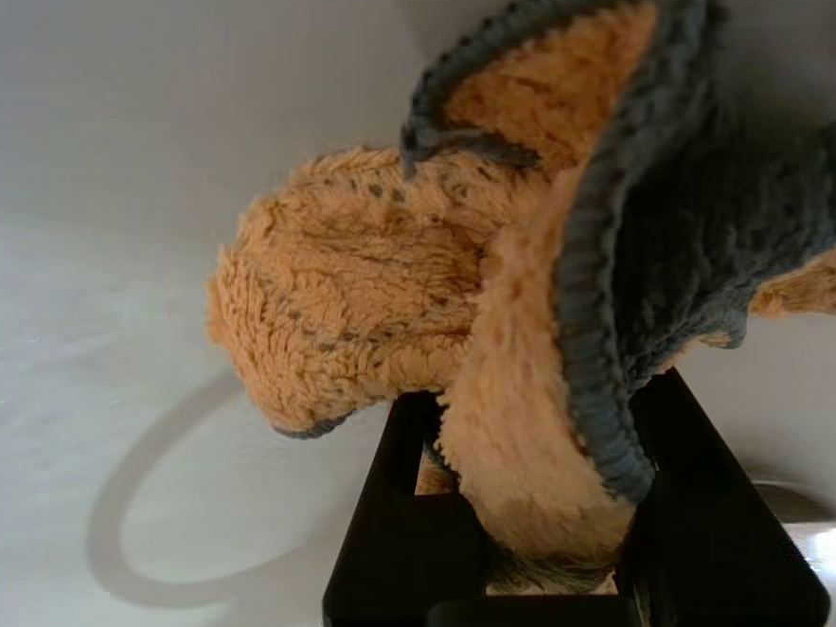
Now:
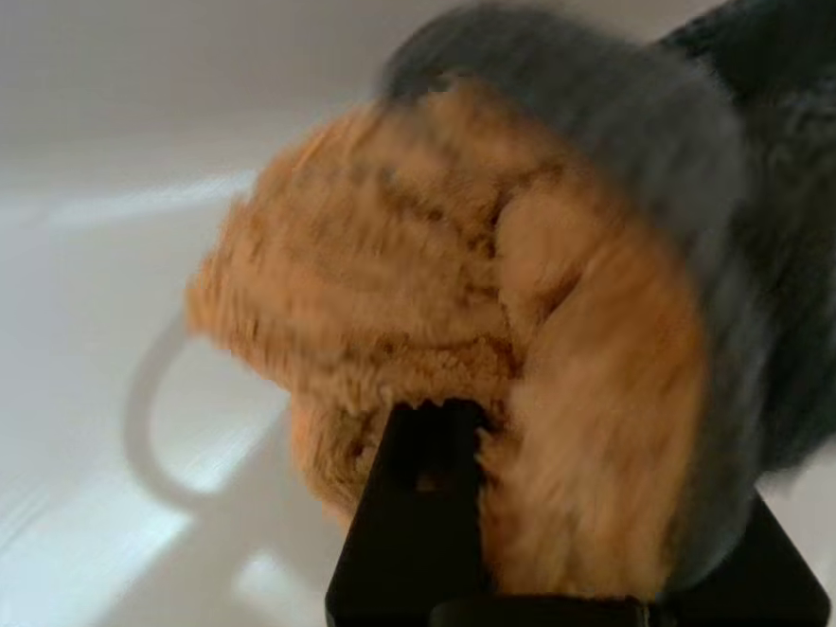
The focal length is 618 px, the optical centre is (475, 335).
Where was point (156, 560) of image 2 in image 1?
out of view
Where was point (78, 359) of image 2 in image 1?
[313, 526]
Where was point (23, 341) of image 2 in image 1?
[267, 496]
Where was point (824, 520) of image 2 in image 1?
out of view
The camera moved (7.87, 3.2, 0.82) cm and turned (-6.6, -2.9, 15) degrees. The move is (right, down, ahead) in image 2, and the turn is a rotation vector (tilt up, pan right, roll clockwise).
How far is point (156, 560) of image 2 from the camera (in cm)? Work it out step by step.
Match in image 1: out of view, so can't triangulate
Depth by eye ≈ 16.3 cm
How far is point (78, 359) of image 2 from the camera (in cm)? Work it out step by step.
Match in image 1: (313, 526)
Lens distortion: small
With the camera's turn undone = (313, 526) rotated by (6.6, 2.9, -15) degrees = (394, 479)
Parallax in x = 394 - 78 = 316 px
Pixels from centre = 394 - 475 = -81 px
Depth = (focal length × move right - pixels from centre × move ahead) / parallax = (618 × 7.87 - (-81) × 0.82) / 316 = (4863.66 - (-66.42)) / 316 = 4930.08 / 316 = 15.6 cm
